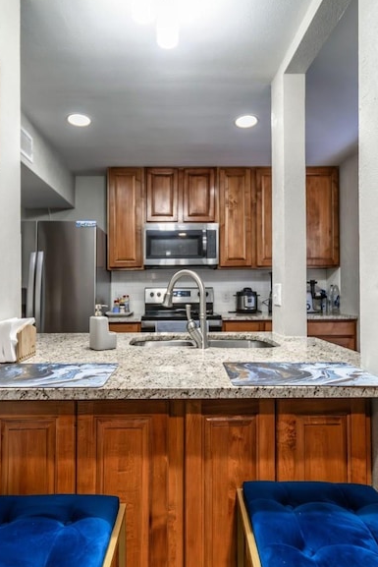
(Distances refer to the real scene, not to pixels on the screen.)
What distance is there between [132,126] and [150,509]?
285 cm

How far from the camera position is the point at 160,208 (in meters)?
4.26

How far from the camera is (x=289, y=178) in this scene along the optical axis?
2509mm

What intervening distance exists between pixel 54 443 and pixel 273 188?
81.5 inches

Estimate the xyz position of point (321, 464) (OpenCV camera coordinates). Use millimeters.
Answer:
(405, 558, 1274)

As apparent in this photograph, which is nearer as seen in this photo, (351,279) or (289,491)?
(289,491)

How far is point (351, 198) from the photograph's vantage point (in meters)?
4.15

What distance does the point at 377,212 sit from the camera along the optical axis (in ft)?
4.37

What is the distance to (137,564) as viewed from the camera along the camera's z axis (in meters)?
1.21

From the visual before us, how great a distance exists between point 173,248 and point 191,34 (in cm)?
215

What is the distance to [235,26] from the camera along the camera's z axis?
2177 mm

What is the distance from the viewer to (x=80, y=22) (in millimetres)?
2107

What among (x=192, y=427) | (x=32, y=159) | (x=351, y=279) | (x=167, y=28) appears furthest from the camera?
(x=351, y=279)

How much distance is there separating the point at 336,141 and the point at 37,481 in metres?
3.51

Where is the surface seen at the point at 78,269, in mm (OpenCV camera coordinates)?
(-939, -102, 3580)

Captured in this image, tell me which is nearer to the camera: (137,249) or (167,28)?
(167,28)

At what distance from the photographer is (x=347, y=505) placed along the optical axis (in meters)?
1.04

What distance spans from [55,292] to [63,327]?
30cm

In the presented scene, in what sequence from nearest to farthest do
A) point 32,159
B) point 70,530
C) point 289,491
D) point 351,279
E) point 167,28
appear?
point 70,530, point 289,491, point 167,28, point 32,159, point 351,279

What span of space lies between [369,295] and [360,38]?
2.75 ft

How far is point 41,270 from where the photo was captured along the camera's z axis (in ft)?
11.6

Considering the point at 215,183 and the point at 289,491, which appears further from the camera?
the point at 215,183

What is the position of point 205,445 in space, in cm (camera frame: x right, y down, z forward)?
(5, 50, 125)
